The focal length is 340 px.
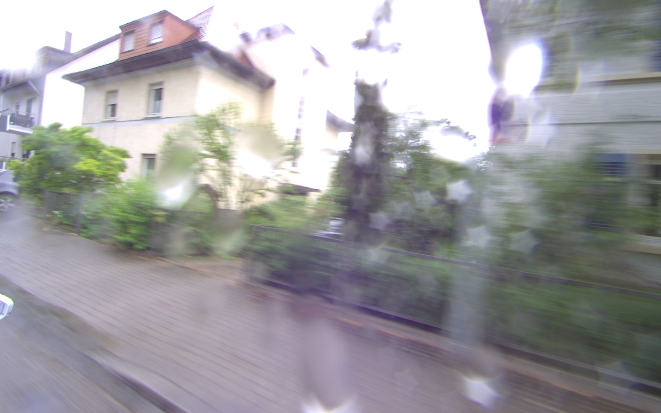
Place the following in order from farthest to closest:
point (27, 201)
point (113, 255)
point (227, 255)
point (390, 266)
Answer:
point (27, 201)
point (227, 255)
point (113, 255)
point (390, 266)

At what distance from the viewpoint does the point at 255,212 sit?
1223cm

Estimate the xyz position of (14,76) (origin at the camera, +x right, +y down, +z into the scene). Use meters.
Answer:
(-25.11, -10.60, 26.88)

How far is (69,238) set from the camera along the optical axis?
862 cm

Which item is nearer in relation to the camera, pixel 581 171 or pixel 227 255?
pixel 581 171

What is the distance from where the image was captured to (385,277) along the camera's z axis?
4386mm

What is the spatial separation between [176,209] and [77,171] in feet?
14.6

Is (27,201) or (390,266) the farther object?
(27,201)

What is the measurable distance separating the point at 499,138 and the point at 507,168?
3107 millimetres

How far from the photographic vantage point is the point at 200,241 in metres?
8.06

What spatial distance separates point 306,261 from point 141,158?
1259 centimetres

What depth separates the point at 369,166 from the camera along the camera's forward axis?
552 cm

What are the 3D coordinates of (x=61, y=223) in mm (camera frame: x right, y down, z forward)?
(-7262, 195, 9102)

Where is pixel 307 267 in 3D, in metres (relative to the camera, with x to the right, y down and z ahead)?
(-0.36, 0.75, 5.08)

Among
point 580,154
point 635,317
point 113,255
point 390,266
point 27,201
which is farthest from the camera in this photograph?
point 27,201

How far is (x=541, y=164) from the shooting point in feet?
21.0

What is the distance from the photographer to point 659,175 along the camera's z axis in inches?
332

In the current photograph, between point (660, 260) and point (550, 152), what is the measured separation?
253cm

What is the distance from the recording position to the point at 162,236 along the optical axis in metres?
7.03

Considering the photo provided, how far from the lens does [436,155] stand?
10315 mm

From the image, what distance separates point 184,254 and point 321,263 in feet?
13.7

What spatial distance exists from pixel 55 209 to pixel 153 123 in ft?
18.9

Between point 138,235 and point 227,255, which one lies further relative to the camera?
point 227,255
